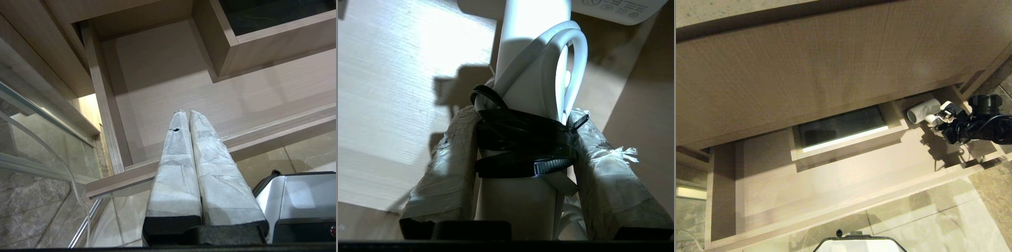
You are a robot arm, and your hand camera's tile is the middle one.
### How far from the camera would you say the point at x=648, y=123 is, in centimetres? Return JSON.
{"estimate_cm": 17.5}

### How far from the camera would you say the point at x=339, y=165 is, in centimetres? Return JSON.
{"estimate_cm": 18.7}

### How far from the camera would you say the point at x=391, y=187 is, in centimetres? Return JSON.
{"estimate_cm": 20.0}

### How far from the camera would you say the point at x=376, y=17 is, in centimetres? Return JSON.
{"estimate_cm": 16.7}

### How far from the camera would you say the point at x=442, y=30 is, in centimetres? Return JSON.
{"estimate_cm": 17.8}

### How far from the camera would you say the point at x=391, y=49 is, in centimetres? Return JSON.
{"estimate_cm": 17.4}

